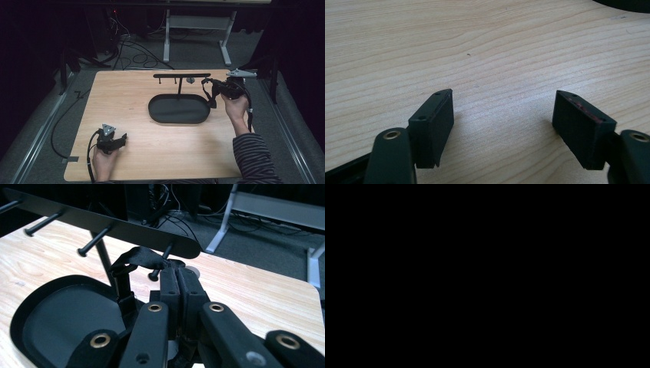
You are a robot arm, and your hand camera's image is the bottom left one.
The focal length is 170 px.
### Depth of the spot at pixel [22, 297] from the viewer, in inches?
13.2 inches.

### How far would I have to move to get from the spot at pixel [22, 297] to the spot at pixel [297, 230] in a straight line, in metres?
2.070 metres.

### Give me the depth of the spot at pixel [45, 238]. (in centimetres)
47.9 centimetres.

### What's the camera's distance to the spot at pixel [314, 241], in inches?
58.3 inches.

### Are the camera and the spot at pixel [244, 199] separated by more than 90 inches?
No.

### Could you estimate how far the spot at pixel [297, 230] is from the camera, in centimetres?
158.2 centimetres.

